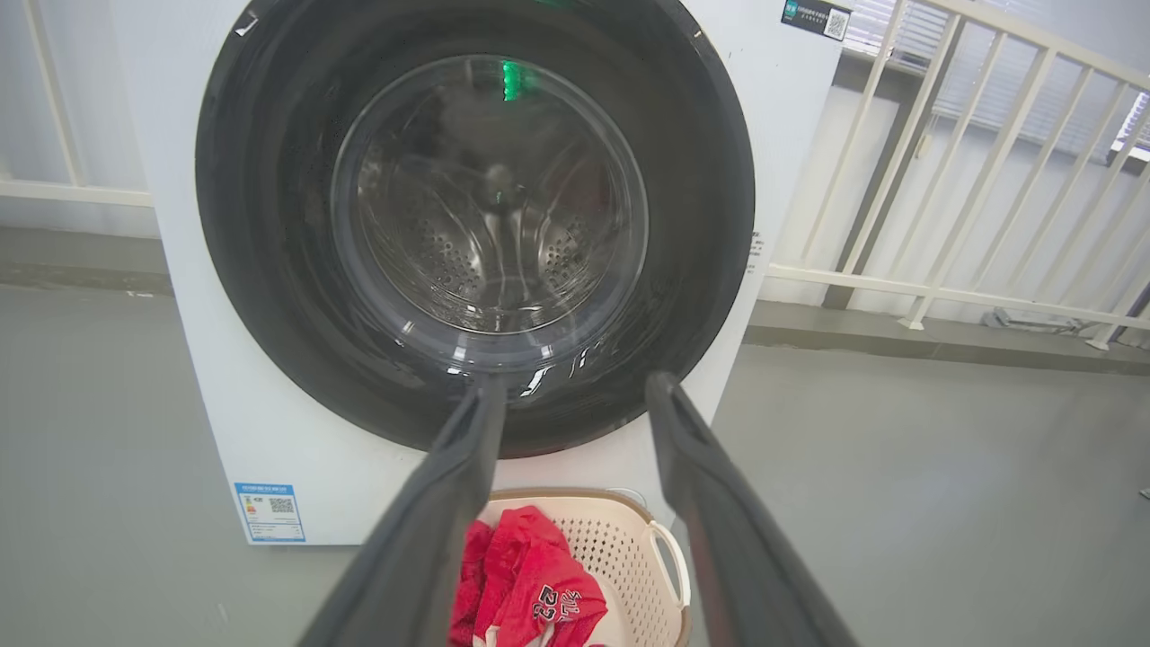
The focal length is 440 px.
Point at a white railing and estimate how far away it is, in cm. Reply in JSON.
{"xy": [928, 288], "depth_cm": 155.1}
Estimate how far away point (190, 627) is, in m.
0.462
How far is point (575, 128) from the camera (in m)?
0.397
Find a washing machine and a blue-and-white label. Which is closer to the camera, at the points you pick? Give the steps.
Washing machine: pixel (373, 182), depth ≈ 40.3 cm
Blue-and-white label: pixel (269, 506), depth ≈ 51.8 cm
Comparison: 40.3 < 51.8
Closer to the camera: washing machine
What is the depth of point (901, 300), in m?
1.630
